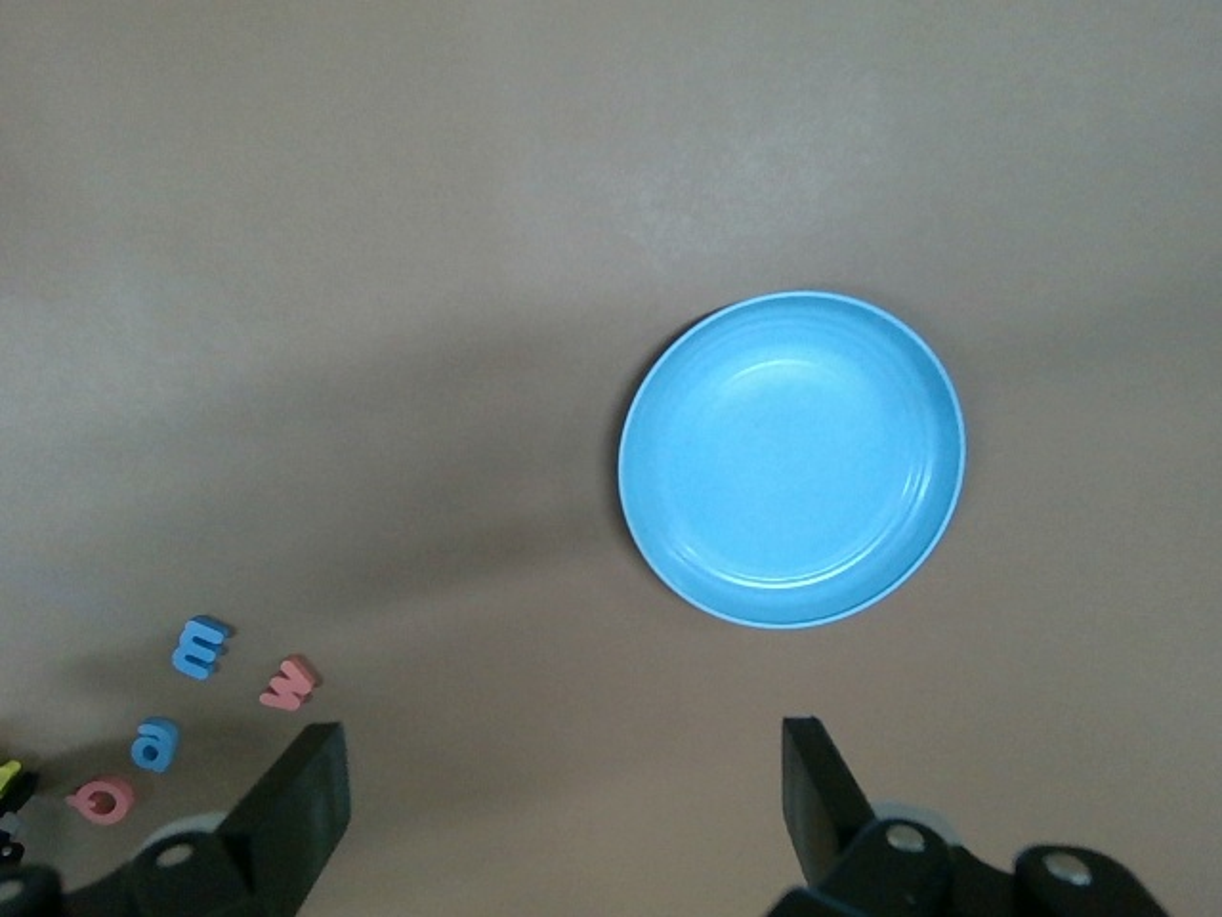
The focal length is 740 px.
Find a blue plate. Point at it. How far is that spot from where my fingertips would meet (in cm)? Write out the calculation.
Where the fingertips would meet: pixel (566, 730), depth ~ 16.4 cm
Blue plate: pixel (795, 444), depth ~ 43.7 cm
Ahead = object depth - fingertip depth = 43.7 - 16.4 = 27.3 cm
Right of the fingertips ~ 11.7 cm
Down from the fingertips ~ -7.0 cm
Distance = sqrt(ahead**2 + right**2 + down**2) = sqrt(27.3**2 + 11.7**2 + (-7.0)**2) = 30.5 cm
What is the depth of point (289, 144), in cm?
39.6
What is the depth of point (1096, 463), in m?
0.448
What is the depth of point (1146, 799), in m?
0.507
